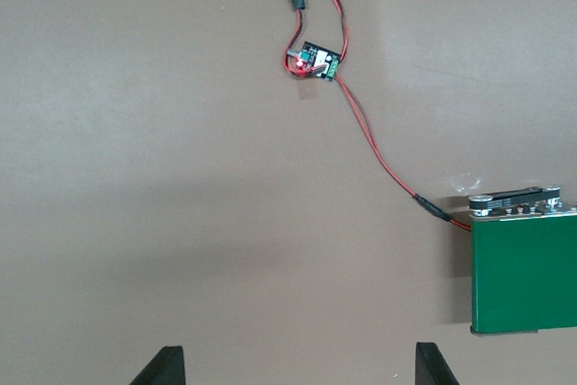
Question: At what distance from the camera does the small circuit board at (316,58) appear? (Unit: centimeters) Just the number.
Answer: 49

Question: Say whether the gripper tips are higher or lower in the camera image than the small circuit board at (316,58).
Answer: lower

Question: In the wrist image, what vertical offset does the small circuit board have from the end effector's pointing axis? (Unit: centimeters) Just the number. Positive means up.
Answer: +22

